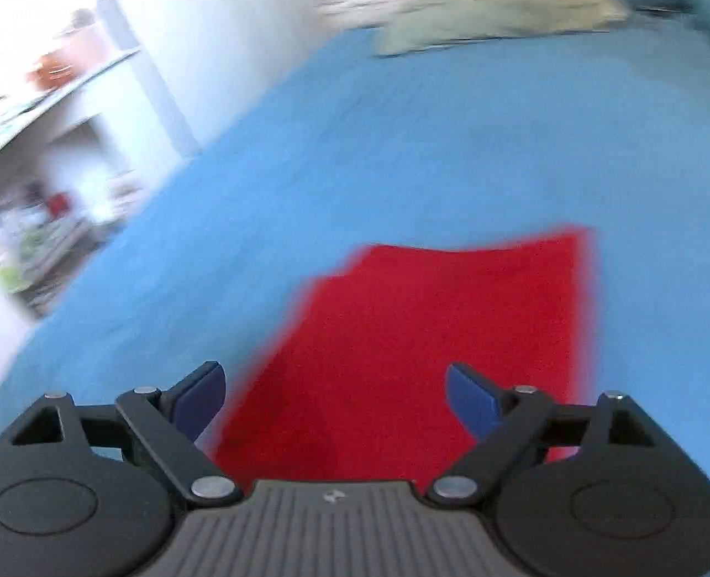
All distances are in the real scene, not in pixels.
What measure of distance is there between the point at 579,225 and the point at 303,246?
0.298 m

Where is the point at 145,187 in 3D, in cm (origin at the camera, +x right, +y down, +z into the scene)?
(-54.0, -26.4, 94.4)

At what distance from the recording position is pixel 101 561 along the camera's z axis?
37mm

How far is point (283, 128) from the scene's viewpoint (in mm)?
807

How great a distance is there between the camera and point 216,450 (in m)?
0.288

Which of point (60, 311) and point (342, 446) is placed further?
point (60, 311)

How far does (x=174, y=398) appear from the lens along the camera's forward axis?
0.097 m

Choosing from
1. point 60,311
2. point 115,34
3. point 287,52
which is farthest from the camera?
point 287,52

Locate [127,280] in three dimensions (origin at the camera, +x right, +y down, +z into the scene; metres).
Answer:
(-0.325, -0.012, 0.528)

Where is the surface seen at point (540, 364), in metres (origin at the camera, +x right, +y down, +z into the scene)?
(0.129, 0.052, 0.263)

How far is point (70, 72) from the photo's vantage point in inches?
27.30

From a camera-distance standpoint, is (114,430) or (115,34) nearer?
(114,430)

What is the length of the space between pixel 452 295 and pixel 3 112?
0.921 metres

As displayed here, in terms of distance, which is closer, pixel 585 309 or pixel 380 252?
pixel 585 309

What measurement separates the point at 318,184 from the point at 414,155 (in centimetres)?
14.1

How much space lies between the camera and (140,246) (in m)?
0.595

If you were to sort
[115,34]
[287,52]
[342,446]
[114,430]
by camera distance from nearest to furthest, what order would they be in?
[114,430] → [342,446] → [115,34] → [287,52]

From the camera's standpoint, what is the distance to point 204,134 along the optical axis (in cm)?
115.5

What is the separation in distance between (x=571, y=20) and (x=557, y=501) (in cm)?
108.8

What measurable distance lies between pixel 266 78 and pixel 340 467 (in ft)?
5.164

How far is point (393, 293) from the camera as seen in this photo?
0.362 metres

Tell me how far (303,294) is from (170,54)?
104.9cm

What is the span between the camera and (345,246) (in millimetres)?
440
